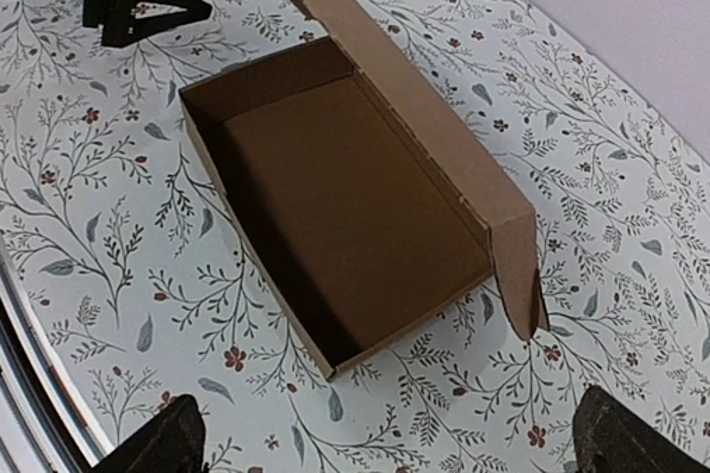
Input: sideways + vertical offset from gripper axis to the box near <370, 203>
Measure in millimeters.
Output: Left 11 mm and down 111 mm
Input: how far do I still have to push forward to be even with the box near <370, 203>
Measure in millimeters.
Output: 311 mm
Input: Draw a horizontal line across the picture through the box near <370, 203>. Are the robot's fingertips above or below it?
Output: Below
